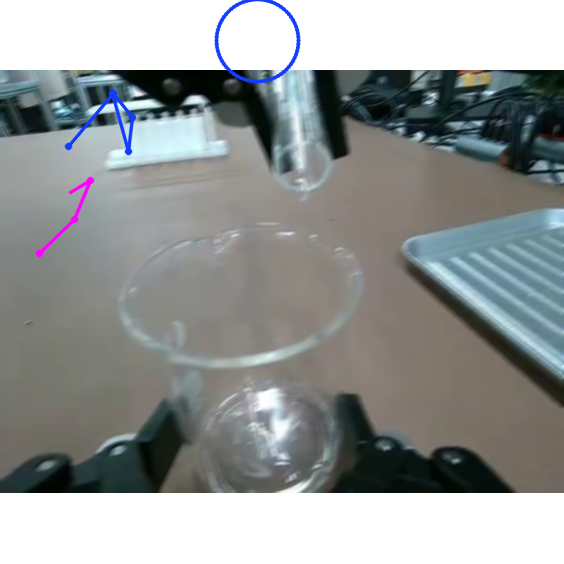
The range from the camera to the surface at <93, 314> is 26 centimeters.
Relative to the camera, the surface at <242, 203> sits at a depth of 44 centimeters.
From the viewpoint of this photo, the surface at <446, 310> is 24 centimeters away.
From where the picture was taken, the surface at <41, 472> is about 9 centimeters away.
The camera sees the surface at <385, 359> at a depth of 21 centimeters.
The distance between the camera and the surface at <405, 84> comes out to 98 centimeters.
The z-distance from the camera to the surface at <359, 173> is 51 centimeters.
